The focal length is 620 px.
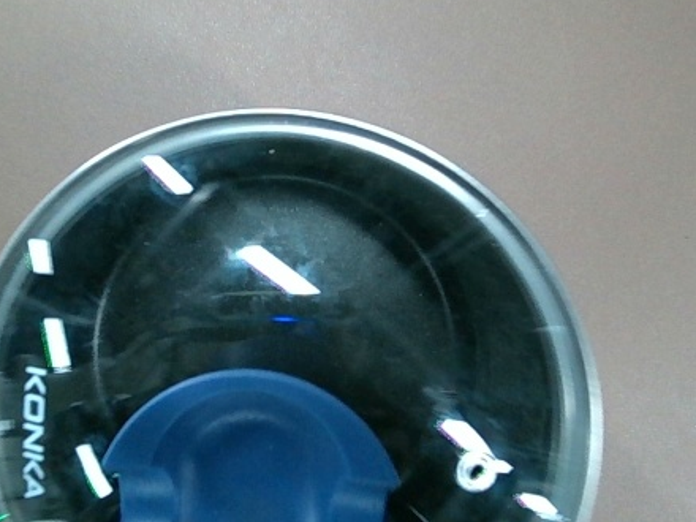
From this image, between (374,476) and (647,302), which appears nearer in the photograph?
(374,476)

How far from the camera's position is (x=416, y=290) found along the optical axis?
0.613ft

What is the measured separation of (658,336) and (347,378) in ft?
0.53

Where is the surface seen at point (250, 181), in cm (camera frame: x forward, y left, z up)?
(17.4, 2.8, 2.3)

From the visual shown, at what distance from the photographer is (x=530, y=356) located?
7.02 inches

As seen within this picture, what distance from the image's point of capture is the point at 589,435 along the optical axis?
175 mm

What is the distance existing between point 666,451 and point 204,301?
0.22 metres

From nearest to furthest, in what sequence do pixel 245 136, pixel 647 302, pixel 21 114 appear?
pixel 245 136
pixel 21 114
pixel 647 302

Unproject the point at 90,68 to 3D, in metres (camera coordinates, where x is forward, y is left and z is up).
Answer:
(0.238, 0.104, 0.078)

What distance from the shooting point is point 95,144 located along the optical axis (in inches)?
9.50

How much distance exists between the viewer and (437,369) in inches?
7.39

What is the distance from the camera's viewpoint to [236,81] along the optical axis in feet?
0.81

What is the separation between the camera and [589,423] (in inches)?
6.90

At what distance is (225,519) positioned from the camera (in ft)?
0.44

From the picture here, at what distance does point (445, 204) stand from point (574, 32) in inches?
5.28

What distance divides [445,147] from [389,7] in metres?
0.06

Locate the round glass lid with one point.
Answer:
(309, 277)

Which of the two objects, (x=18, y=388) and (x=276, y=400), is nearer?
(x=276, y=400)
